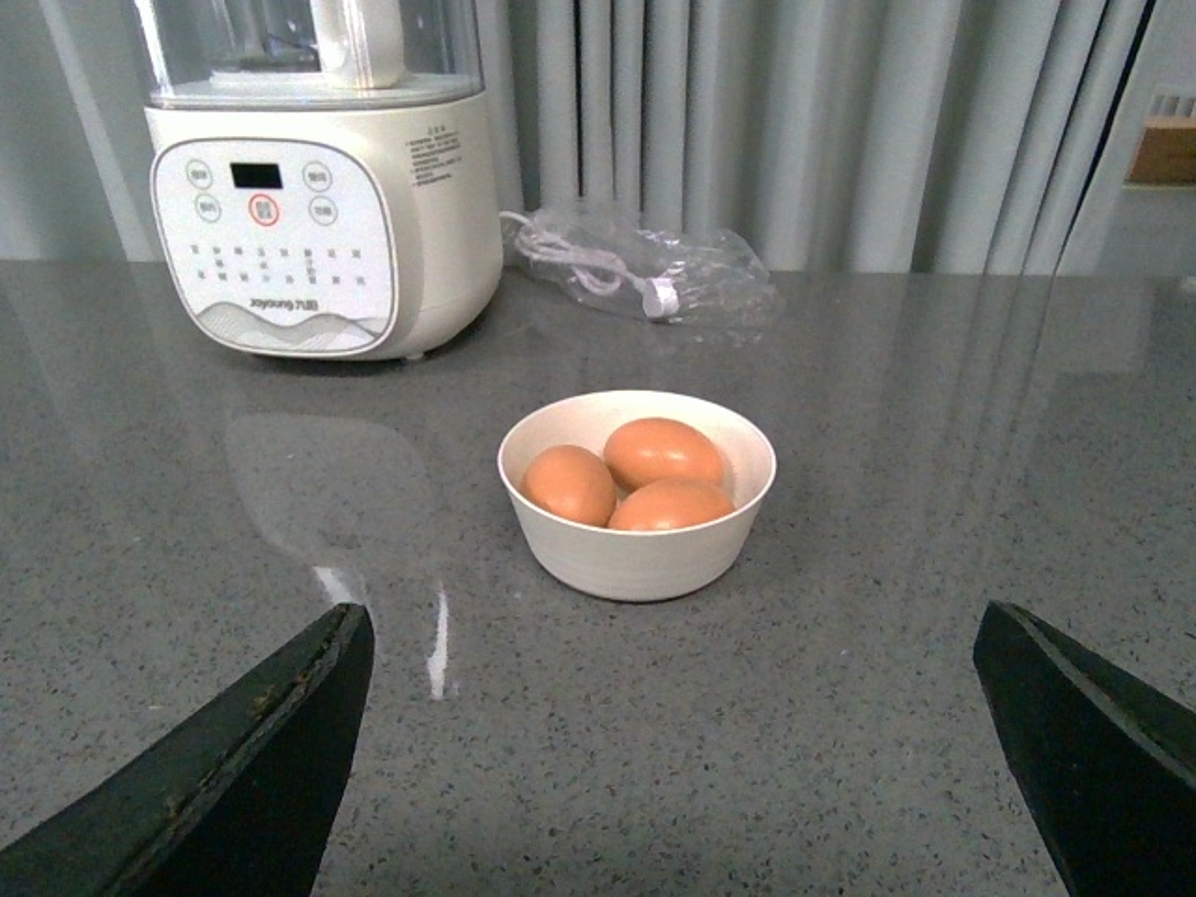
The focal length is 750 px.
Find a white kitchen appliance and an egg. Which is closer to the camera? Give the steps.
White kitchen appliance: at (326, 204), depth: about 43.0 cm
Egg: at (567, 477), depth: about 31.5 cm
Depths: 31.5 < 43.0
Answer: egg
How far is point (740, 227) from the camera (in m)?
0.728
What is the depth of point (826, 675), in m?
0.274
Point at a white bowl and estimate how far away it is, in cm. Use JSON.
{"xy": [600, 561], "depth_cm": 28.7}
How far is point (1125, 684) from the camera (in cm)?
8.1
